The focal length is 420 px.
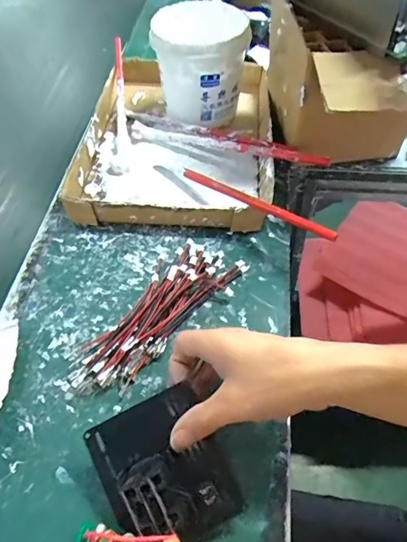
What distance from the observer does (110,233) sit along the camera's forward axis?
478 mm

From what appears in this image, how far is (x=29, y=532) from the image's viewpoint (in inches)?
12.19

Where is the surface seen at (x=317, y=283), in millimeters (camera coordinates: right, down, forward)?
(272, 31, 1001)

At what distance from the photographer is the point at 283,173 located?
1.735ft

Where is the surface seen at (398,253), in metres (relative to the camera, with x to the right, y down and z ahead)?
(0.469, -0.041, 1.007)

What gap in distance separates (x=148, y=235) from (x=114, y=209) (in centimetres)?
4.7

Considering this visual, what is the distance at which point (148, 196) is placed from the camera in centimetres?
50.3

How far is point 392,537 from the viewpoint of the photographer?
1.414 feet

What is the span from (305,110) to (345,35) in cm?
8.0

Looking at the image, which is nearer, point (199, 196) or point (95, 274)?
point (95, 274)

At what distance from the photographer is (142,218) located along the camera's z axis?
0.475 meters

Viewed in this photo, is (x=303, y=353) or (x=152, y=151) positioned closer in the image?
(x=303, y=353)

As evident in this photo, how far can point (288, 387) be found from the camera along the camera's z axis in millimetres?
263

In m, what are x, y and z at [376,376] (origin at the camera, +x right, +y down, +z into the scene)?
(0.108, 0.066, 0.263)

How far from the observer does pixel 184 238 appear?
0.467 m

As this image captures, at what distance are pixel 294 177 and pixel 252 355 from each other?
0.336 metres

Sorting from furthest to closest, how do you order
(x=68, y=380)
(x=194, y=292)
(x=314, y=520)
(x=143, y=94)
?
(x=143, y=94) > (x=314, y=520) > (x=194, y=292) > (x=68, y=380)

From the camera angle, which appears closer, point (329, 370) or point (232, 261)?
point (329, 370)

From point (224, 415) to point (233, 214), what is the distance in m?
0.234

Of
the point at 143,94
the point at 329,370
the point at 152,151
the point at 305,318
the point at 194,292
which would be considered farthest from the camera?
the point at 305,318

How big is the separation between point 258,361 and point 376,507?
0.340m

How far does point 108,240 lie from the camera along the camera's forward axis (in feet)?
1.550

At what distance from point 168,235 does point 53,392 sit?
203 mm
